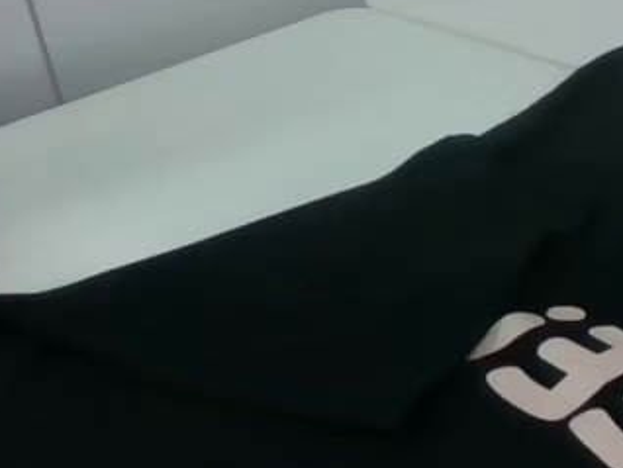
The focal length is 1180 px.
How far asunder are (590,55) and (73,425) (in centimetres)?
37.4

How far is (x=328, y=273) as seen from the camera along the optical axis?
49.2 centimetres

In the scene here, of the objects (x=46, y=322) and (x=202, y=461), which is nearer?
(x=202, y=461)

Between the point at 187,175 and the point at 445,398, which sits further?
the point at 187,175

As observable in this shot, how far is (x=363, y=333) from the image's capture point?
44.7 cm

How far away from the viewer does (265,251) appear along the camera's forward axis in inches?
20.37

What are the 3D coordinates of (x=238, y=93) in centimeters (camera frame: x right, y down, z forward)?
(-4.5, -8.6, 72.0)

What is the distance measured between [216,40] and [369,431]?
20.56 inches

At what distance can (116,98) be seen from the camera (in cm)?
75.7

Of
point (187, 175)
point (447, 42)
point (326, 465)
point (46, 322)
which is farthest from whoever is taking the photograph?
point (447, 42)

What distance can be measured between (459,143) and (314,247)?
0.110m

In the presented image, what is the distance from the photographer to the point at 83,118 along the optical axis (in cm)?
73.5

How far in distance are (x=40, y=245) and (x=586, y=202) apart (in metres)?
0.260

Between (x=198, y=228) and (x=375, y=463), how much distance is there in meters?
0.209

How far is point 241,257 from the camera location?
0.515m

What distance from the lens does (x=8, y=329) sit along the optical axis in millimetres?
490

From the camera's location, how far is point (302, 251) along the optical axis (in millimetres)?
512

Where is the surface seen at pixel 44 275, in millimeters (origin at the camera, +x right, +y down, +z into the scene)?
(-124, 19, 548)

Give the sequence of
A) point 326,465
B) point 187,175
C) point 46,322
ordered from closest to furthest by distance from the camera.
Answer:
point 326,465 → point 46,322 → point 187,175

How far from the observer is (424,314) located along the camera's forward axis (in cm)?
45.2

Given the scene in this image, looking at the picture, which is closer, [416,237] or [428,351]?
[428,351]

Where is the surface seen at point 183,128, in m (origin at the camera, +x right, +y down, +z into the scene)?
(-0.075, -0.062, 0.687)

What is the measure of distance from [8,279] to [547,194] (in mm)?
250
